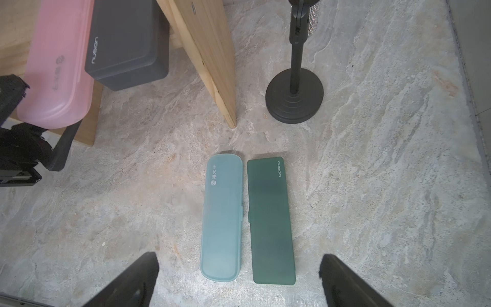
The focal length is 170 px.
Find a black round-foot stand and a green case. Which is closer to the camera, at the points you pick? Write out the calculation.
Black round-foot stand: at (292, 108), depth ~ 34.2 cm
Green case: at (271, 244), depth ~ 29.7 cm
Depths: 29.7 < 34.2
Answer: green case
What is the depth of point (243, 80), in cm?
39.8
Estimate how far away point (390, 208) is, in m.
0.285
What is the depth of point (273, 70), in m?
0.386
